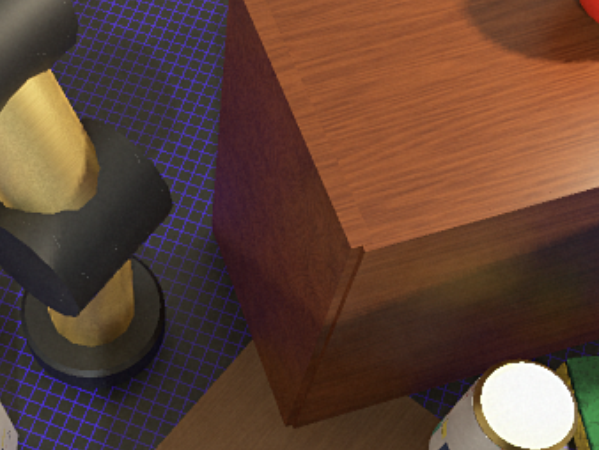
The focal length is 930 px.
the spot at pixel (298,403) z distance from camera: 67 cm.
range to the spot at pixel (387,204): 48 cm.
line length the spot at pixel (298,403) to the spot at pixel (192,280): 16 cm.
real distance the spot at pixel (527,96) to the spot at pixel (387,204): 10 cm.
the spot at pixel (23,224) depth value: 54 cm.
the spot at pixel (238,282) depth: 75 cm.
